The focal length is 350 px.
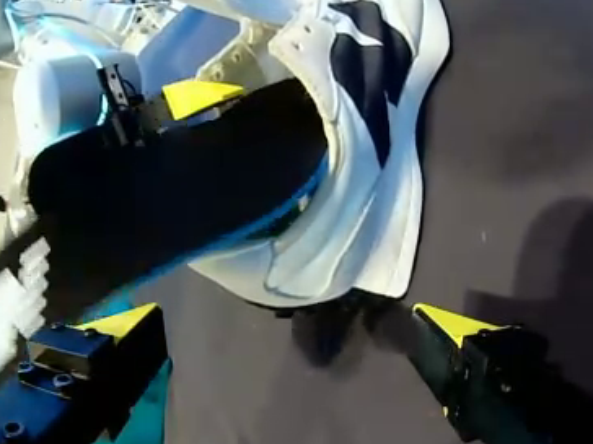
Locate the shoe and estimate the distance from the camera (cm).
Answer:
(382, 93), 16.3 cm

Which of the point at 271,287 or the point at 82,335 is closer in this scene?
the point at 82,335

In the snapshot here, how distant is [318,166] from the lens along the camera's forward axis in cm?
14.4

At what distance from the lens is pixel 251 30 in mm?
169

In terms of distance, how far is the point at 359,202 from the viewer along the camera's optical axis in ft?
0.525

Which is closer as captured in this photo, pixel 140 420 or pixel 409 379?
pixel 409 379

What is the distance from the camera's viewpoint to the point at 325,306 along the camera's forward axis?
237 mm

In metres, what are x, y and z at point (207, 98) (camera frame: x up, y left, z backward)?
(0.063, 0.046, -0.164)

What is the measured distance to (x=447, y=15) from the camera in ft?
0.617

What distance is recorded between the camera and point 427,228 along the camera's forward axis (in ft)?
0.623

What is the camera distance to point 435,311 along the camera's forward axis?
9.8 cm

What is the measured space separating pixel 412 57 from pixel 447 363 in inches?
6.53

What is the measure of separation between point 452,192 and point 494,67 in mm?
80

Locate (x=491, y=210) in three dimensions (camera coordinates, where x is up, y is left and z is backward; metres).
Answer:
(0.003, -0.103, -0.163)

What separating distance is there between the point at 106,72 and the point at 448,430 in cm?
30.9

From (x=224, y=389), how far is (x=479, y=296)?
0.258m

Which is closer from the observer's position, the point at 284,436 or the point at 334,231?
the point at 334,231

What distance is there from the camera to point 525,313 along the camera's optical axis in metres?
0.141
